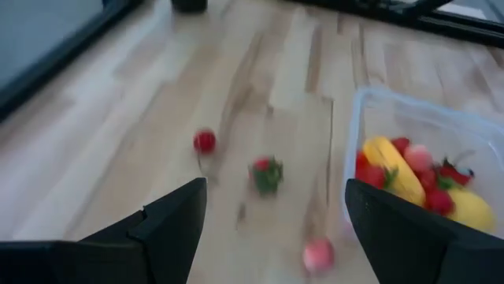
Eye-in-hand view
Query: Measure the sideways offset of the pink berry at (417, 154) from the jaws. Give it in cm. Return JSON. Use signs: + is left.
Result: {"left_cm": -15.6}
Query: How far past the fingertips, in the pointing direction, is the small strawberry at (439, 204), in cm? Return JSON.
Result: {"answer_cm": 9.9}
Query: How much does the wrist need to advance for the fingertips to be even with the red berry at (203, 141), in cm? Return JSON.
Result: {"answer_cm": 15.7}
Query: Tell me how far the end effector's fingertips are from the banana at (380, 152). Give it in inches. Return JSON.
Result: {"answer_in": 7.7}
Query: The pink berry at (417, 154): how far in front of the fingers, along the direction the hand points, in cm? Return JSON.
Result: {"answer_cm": 14.4}
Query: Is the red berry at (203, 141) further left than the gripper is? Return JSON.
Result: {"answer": true}
